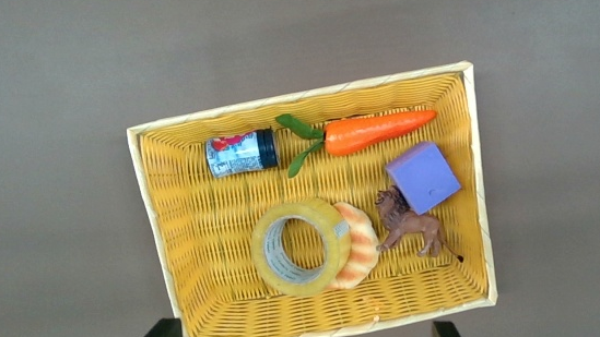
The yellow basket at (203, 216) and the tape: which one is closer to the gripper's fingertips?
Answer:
The tape.
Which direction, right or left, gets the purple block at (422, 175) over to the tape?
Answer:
Left.
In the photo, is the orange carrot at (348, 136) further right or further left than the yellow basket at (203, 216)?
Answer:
Right.
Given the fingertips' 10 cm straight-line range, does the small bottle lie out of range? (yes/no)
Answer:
Yes.
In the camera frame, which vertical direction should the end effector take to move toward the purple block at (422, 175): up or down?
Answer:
Up.
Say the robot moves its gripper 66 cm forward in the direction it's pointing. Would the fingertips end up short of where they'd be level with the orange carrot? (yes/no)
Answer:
No.
